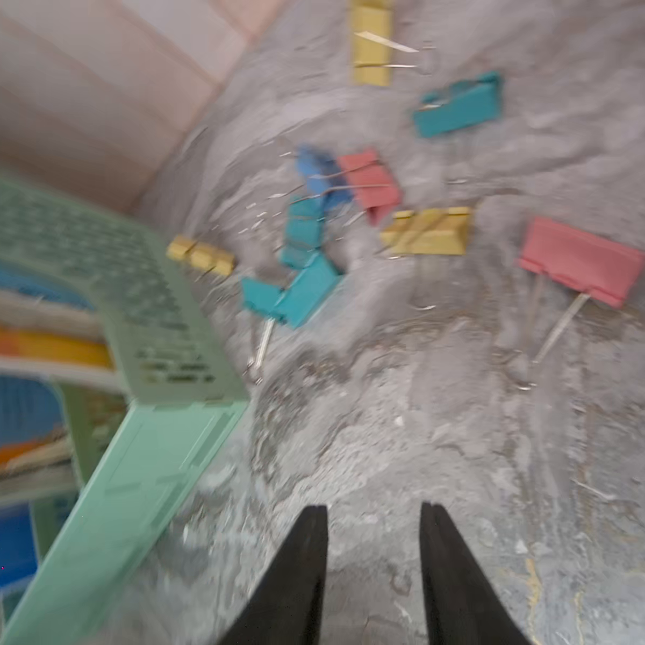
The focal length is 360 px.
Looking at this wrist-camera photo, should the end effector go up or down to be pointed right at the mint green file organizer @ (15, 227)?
up
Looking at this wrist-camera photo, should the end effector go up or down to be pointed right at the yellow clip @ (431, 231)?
up
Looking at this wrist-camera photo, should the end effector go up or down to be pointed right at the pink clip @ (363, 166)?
up
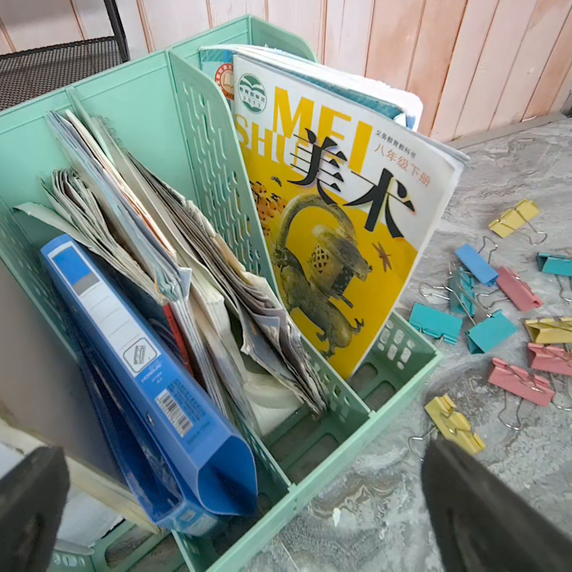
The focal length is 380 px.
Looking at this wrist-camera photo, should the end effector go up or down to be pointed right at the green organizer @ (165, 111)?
up
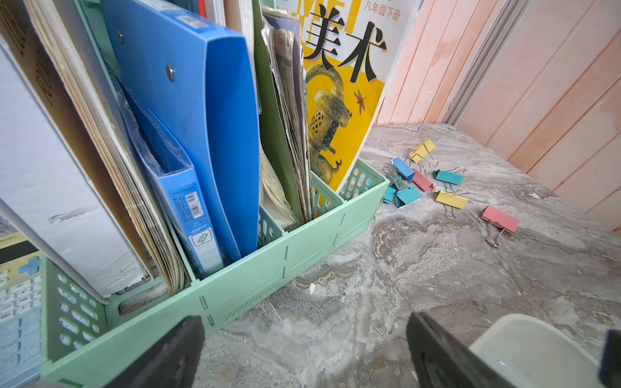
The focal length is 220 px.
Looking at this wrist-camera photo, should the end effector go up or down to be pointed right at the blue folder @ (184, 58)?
up
